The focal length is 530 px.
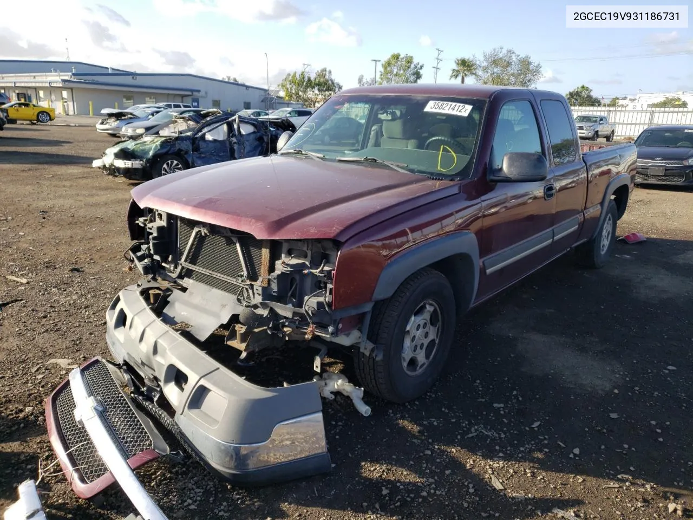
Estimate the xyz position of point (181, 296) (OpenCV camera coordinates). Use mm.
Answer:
(-1015, 224, 3273)

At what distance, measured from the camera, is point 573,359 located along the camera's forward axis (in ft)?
13.6

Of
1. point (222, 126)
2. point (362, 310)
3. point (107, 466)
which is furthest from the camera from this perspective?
point (222, 126)

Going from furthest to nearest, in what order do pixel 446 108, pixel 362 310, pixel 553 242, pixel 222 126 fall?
1. pixel 222 126
2. pixel 553 242
3. pixel 446 108
4. pixel 362 310

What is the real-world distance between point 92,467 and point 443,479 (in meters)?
1.72

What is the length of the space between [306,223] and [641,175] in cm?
1291

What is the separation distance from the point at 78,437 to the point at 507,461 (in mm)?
2255

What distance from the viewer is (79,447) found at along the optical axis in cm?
262

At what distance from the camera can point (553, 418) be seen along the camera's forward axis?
335 cm

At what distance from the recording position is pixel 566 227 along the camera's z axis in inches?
198

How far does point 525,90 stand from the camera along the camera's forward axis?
177 inches

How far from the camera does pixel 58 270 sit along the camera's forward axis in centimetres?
570

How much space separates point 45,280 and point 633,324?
5676 millimetres

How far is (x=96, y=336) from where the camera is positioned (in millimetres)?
4160

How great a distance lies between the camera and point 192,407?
263 centimetres

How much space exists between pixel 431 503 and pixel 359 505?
0.35 meters

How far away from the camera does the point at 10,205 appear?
896 centimetres

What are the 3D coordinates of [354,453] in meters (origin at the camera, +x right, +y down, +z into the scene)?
(0.04, 1.06, 2.92)

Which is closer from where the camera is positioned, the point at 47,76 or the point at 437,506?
the point at 437,506

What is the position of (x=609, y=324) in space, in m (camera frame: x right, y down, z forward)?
(2.40, 0.58, 4.86)

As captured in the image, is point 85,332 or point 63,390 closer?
point 63,390

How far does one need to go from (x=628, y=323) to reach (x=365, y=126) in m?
3.01

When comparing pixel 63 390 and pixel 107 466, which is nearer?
pixel 107 466
